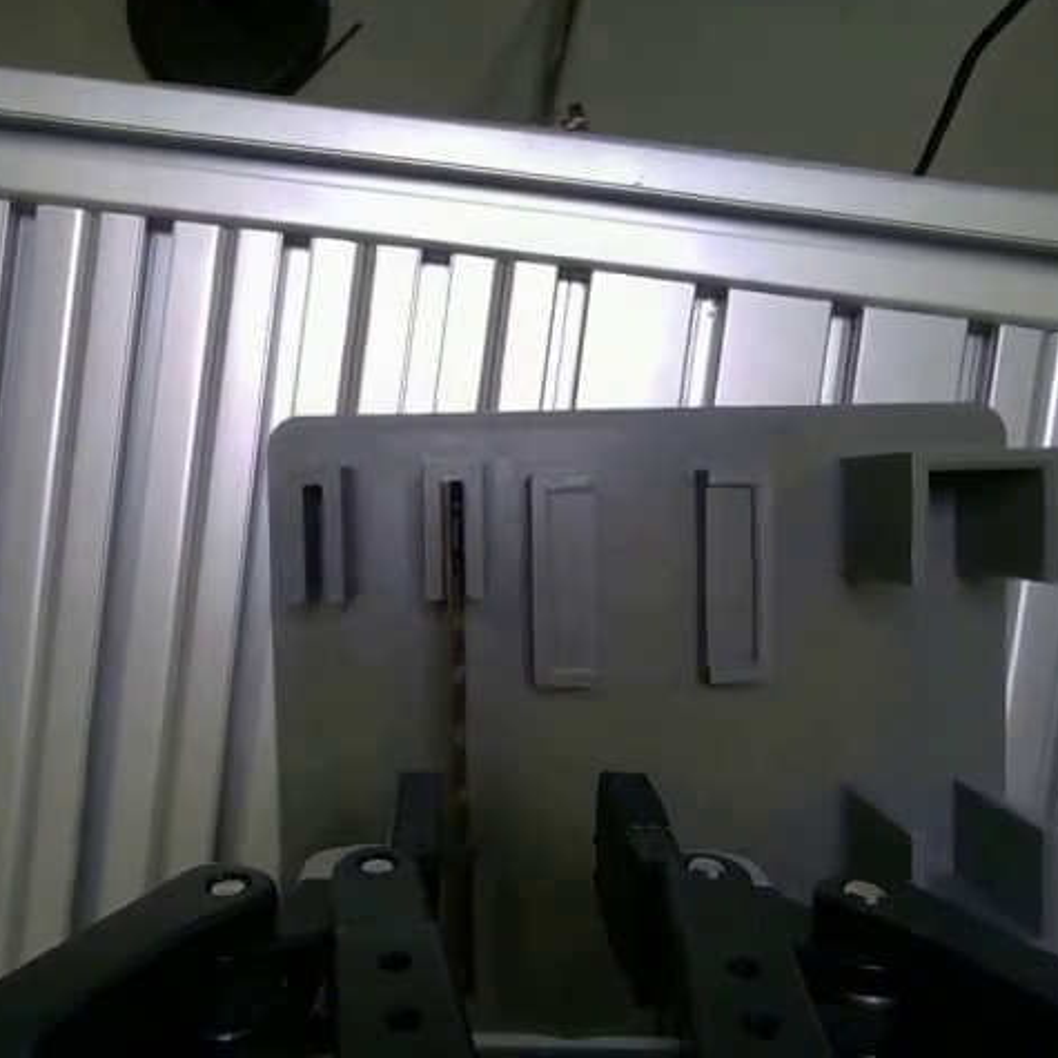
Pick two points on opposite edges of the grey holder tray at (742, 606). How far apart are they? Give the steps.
Physical size ≈ 20.4 cm
Edge pixels: (279, 728), (1003, 712)
Size in the image = √((1003 − 279)² + (728 − 712)²) = 724 px
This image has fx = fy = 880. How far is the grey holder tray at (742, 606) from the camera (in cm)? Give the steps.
Distance = focal length × physical size ÷ size in the image = 880 × 20.4 ÷ 724 = 24.8 cm
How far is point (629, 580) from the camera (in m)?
0.243
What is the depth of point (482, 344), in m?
0.250
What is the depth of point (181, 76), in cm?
101.4
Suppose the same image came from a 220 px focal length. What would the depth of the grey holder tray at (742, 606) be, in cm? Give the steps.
Distance = focal length × physical size ÷ size in the image = 220 × 20.4 ÷ 724 = 6.2 cm
